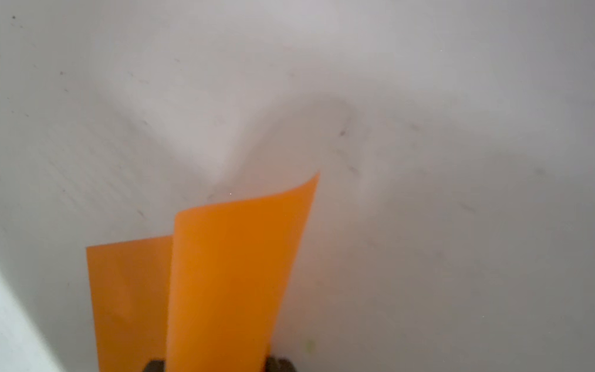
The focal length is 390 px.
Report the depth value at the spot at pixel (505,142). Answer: approx. 8.0 cm
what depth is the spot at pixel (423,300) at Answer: approx. 8.7 cm
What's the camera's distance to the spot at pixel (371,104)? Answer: approx. 8.6 cm
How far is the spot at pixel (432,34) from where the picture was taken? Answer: approx. 8.2 cm
